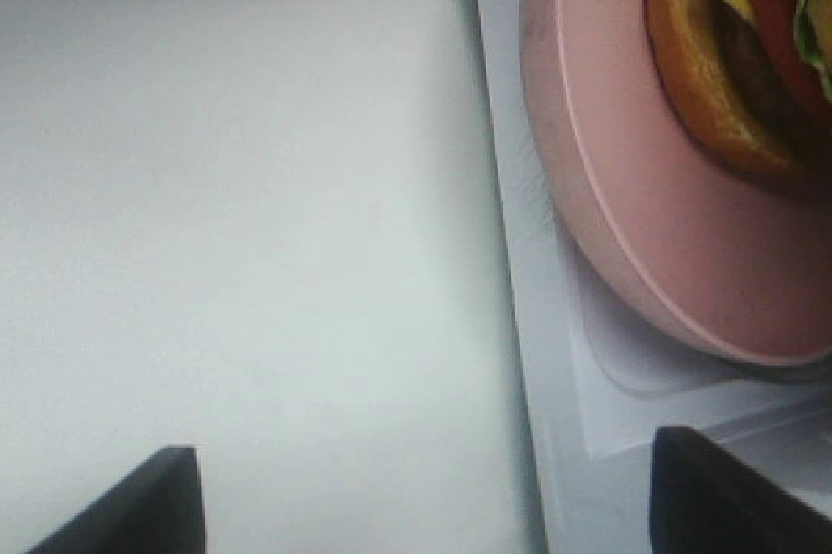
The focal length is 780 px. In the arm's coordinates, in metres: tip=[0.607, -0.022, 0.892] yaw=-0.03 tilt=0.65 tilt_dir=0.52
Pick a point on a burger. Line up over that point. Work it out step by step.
Burger: at (785, 39)
Going straight down, the gripper lands at: (142, 365)
Offset right in the picture ≈ 0.177 m
Offset up in the picture ≈ 0.106 m
Picture right, in the arm's axes = (cos(yaw), sin(yaw)) = (cos(-0.03), sin(-0.03)) = (1.000, -0.030)
Picture up, in the arm's axes = (-sin(yaw), cos(yaw)) = (0.030, 1.000)
Move = offset right × picture right + offset up × picture up = 0.177 × (1.000, -0.030) + 0.106 × (0.030, 1.000) = (0.180, 0.101) m
New position = tip + move = (0.607, -0.022) + (0.180, 0.101) = (0.787, 0.079) m
Length of the move = √(0.180² + 0.101²) = 0.206 m
Lined up before the move (within 0.02 m)? 0.206 ≥ 0.02, so no
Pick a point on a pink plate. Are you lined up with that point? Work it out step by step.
Pink plate: at (760, 276)
Going straight down, the gripper lands at: (142, 365)
Offset right in the picture ≈ 0.205 m
Offset up in the picture ≈ 0.028 m
Picture right, in the arm's axes = (cos(yaw), sin(yaw)) = (cos(-0.03), sin(-0.03)) = (1.000, -0.030)
Picture up, in the arm's axes = (-sin(yaw), cos(yaw)) = (0.030, 1.000)
Move = offset right × picture right + offset up × picture up = 0.205 × (1.000, -0.030) + 0.028 × (0.030, 1.000) = (0.206, 0.022) m
New position = tip + move = (0.607, -0.022) + (0.206, 0.022) = (0.813, 0.000) m
Length of the move = √(0.206² + 0.022²) = 0.207 m
Lined up (within 0.02 m)? 0.207 ≥ 0.02, so no
